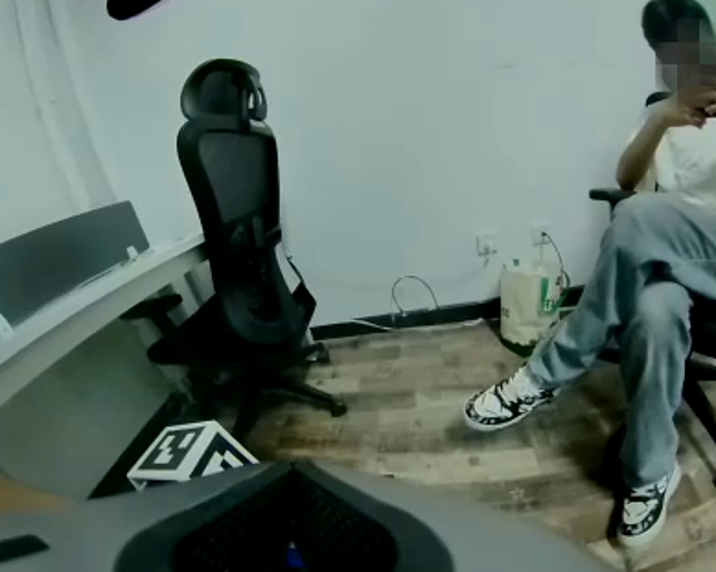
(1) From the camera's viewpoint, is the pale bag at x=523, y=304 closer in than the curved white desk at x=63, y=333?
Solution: no
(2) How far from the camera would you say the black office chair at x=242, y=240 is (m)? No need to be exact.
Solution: 0.74 m
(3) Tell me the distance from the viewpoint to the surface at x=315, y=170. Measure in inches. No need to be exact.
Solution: 44 in
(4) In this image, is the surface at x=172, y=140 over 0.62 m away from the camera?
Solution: yes
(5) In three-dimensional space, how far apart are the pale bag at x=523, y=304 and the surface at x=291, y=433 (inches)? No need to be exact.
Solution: 39 in
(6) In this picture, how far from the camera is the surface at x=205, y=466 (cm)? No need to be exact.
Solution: 16 cm
